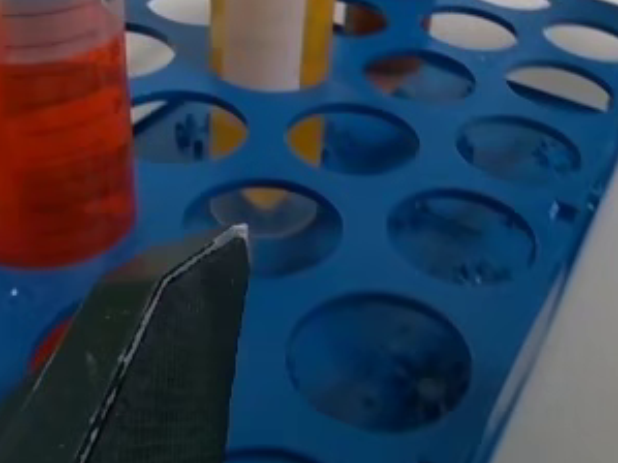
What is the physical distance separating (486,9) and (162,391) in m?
0.196

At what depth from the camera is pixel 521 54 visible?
0.217 m

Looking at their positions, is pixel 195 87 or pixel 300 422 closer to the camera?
pixel 300 422

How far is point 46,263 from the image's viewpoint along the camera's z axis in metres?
0.143

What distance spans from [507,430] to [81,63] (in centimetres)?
10.9

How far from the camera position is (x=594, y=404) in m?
0.174

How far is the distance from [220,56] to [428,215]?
0.064 metres

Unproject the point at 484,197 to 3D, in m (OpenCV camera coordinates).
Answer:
(0.036, -0.007, 0.165)

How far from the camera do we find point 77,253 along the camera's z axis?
144 mm

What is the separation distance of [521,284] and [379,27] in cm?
11.9

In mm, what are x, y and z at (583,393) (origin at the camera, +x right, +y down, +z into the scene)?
(61, 36, 176)

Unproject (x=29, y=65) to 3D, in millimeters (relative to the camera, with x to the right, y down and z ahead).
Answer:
(-40, -24, 123)

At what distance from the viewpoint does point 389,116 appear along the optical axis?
0.619 ft

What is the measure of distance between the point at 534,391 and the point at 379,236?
0.183 feet

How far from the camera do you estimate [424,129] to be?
183mm

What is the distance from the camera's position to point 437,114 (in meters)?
0.188

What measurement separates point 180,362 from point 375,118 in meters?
0.123

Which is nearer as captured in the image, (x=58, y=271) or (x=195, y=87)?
(x=58, y=271)

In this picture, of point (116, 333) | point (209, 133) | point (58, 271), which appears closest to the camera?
point (116, 333)

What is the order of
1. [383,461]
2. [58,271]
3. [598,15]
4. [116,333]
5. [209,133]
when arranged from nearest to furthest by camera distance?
1. [116,333]
2. [383,461]
3. [58,271]
4. [209,133]
5. [598,15]

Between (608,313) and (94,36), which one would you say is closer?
(94,36)

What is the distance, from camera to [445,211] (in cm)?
17.0

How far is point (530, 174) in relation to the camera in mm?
183
